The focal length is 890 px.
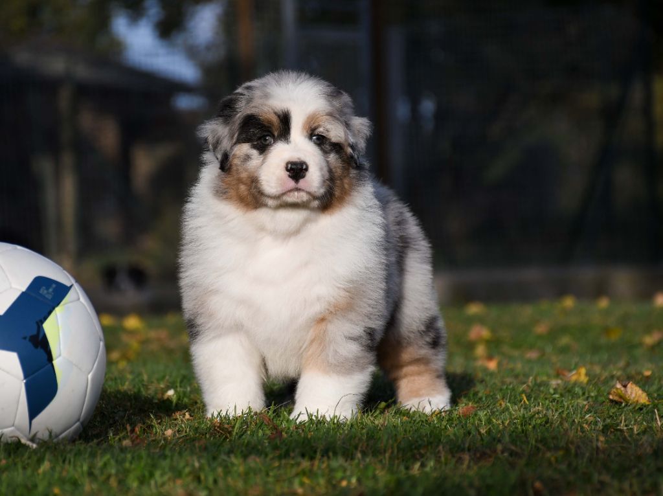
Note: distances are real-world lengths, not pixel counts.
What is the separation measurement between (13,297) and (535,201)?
28.1 ft

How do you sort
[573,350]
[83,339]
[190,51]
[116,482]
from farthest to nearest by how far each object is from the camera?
[190,51] → [573,350] → [83,339] → [116,482]

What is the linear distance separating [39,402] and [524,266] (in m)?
8.84

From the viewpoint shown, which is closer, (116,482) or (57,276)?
(116,482)

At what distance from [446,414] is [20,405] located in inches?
74.8

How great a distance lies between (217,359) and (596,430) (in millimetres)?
1715

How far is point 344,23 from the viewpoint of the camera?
10922 millimetres

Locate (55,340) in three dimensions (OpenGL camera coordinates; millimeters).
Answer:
(-1112, -374, -3566)

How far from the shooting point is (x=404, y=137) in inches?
428

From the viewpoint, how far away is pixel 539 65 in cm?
1122

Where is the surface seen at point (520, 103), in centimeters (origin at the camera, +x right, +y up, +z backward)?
(238, 182, -1119)

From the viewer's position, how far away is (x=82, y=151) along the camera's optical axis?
1061cm

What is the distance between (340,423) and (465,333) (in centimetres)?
480

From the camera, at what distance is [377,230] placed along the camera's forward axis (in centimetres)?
428

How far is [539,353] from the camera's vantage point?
7156mm

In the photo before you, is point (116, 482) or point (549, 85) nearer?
point (116, 482)

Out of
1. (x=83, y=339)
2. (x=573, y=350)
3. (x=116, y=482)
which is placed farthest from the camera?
(x=573, y=350)

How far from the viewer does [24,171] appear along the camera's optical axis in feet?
34.8

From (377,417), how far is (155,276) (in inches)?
290

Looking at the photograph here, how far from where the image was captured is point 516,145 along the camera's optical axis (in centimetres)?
1110

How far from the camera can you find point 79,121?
1065cm

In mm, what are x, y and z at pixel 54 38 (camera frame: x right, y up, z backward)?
(-3800, 2869, -12133)

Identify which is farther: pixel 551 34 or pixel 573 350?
pixel 551 34
